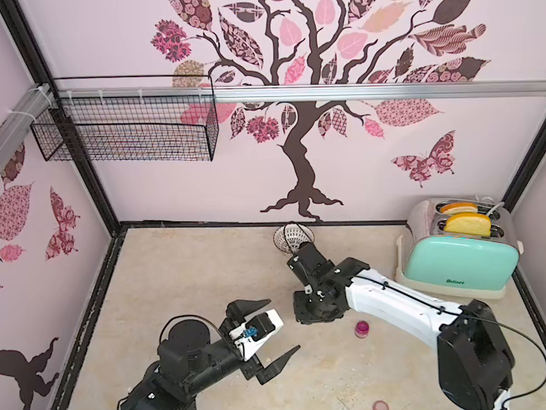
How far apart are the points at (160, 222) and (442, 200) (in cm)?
81.5
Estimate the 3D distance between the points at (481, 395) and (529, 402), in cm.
47.5
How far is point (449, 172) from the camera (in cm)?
114.4
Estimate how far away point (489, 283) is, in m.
1.018
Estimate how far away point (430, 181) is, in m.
1.165
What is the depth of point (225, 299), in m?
1.069
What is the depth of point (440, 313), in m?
0.558
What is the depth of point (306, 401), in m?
0.892
